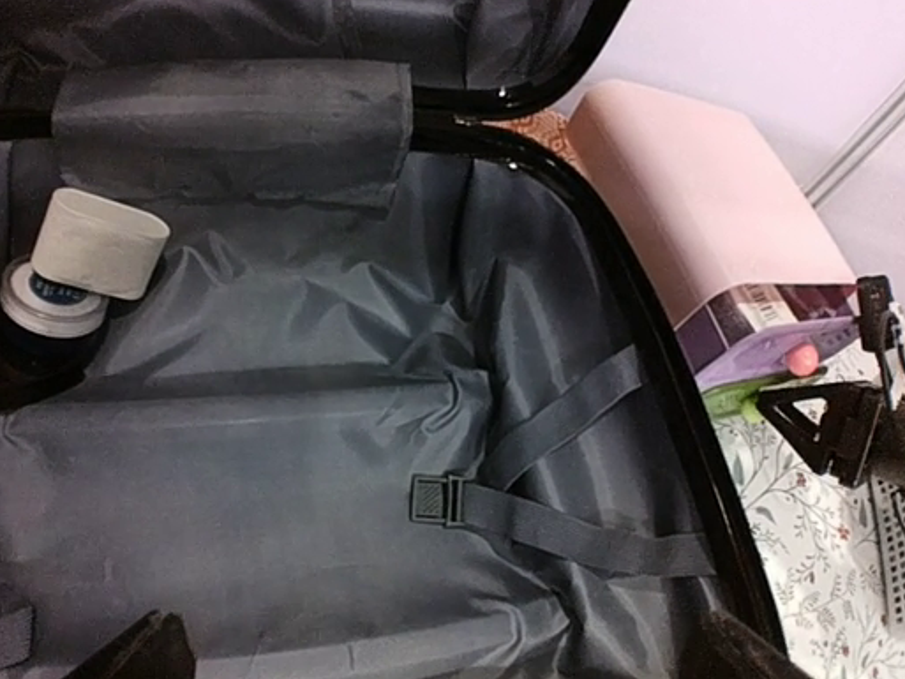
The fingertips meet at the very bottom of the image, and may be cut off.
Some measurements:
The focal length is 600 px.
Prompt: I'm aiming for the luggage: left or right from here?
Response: Left.

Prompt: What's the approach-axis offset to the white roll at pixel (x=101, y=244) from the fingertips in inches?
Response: Around 8.6in.

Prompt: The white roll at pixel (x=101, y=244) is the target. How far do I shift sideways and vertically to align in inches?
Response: 7.1in left, 0.6in up.

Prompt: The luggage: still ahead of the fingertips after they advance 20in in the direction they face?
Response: No.

